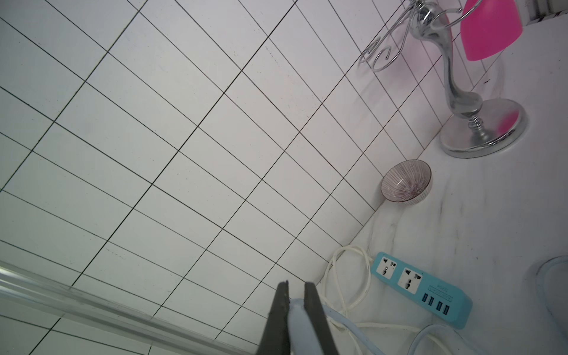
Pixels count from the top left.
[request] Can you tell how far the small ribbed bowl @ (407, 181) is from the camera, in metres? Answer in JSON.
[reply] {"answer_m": 0.482}
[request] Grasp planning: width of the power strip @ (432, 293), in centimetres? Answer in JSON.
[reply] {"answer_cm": 4.9}
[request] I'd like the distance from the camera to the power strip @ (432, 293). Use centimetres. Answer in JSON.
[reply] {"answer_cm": 31.1}
